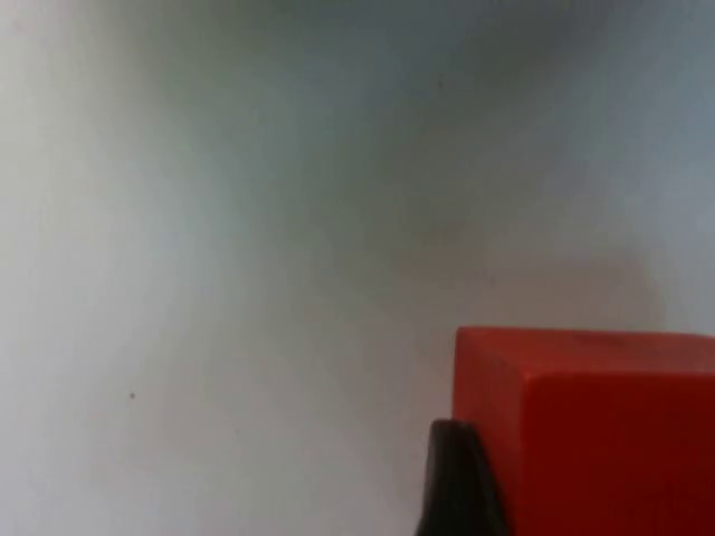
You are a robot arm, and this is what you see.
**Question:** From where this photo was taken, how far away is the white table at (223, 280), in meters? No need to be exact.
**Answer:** 0.13 m

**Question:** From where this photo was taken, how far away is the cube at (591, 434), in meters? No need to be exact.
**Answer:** 0.09 m

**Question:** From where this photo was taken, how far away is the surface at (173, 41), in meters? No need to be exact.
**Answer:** 0.13 m

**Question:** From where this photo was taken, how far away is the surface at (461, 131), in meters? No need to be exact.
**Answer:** 0.14 m

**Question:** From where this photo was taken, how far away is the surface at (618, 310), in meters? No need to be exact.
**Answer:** 0.14 m

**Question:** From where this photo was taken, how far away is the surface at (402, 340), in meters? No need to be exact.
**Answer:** 0.14 m

